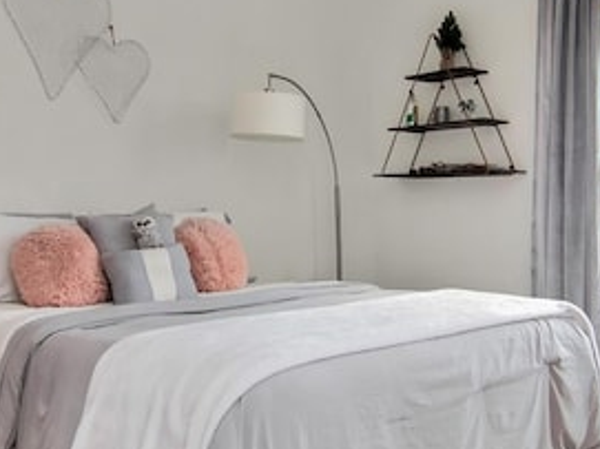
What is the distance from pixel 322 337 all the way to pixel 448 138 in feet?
8.66

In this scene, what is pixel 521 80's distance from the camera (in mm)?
4005

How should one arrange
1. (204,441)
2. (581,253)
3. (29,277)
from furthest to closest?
(581,253) → (29,277) → (204,441)

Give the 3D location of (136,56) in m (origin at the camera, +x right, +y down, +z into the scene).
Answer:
(-0.76, -0.80, 3.86)

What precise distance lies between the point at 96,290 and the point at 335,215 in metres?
1.94

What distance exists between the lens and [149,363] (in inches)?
76.6

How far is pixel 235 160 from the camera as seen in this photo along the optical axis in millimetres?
4282

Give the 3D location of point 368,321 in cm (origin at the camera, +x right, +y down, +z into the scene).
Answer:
(20, 27, 223)

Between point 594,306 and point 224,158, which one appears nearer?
point 594,306

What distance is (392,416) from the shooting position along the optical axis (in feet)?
6.24

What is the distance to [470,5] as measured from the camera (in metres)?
4.25

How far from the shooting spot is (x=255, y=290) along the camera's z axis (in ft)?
9.99

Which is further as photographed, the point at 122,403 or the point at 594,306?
the point at 594,306

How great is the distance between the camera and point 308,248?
4.64m

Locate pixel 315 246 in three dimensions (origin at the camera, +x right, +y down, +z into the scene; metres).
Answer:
(0.10, 0.13, 4.68)

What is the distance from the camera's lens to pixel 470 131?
14.0 feet

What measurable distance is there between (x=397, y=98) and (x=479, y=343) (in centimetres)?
274

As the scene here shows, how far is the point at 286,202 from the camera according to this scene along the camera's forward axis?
14.8 ft

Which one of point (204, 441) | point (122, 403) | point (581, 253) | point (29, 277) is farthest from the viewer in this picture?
point (581, 253)

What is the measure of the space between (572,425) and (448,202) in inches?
86.4

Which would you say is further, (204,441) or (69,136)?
(69,136)

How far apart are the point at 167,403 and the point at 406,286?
301 centimetres

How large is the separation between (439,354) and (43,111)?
2293 millimetres
